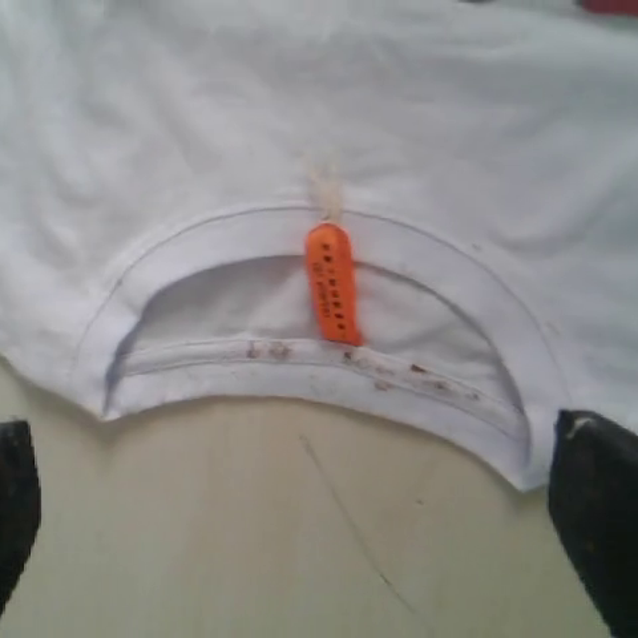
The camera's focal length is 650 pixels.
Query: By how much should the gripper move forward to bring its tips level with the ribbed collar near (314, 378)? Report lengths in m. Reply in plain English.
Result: The approach depth from the fingertips to the ribbed collar near (314, 378) is about 0.135 meters.
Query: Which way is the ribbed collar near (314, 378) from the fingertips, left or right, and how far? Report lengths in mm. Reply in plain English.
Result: The lateral move that lines the hand up with the ribbed collar near (314, 378) is 10 millimeters right.
